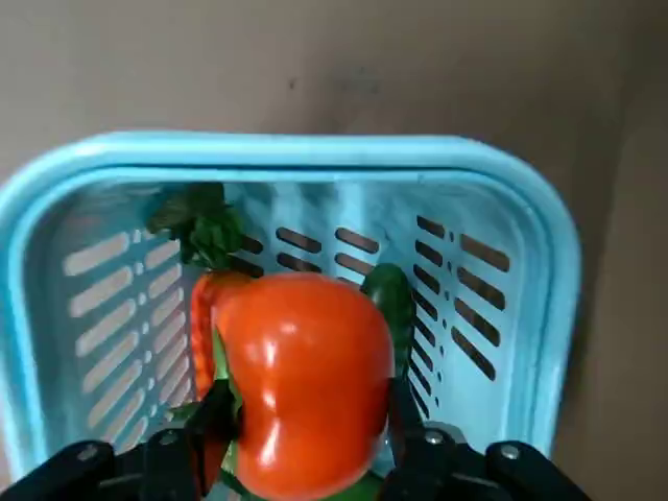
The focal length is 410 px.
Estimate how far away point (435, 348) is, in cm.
24.1
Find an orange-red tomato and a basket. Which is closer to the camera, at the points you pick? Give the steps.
Orange-red tomato: pixel (307, 341), depth ≈ 13.5 cm
Basket: pixel (481, 234), depth ≈ 18.1 cm
Depths: 13.5 < 18.1
Closer: orange-red tomato
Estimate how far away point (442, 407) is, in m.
0.235
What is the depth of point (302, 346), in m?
0.134
